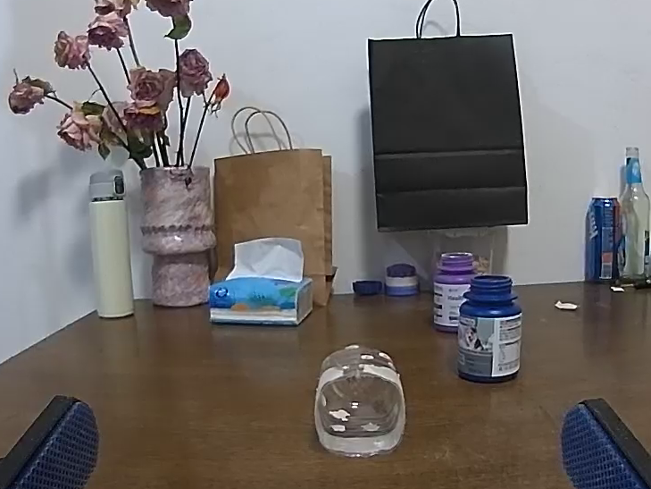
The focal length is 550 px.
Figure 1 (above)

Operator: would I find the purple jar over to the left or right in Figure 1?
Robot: Right.
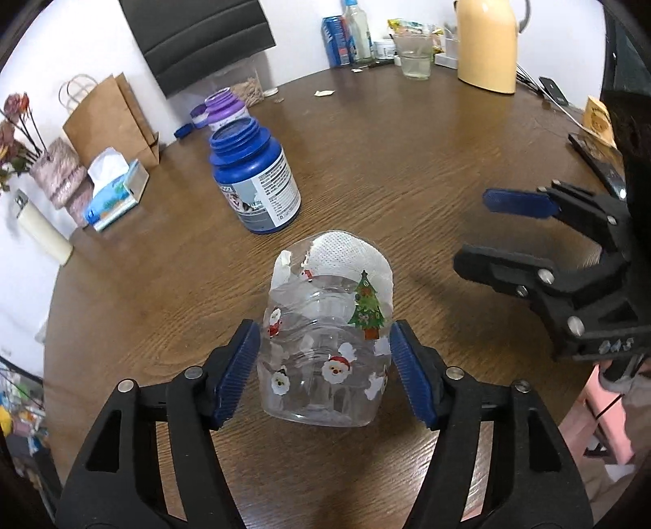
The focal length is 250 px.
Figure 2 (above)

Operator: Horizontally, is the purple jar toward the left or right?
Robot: Left.
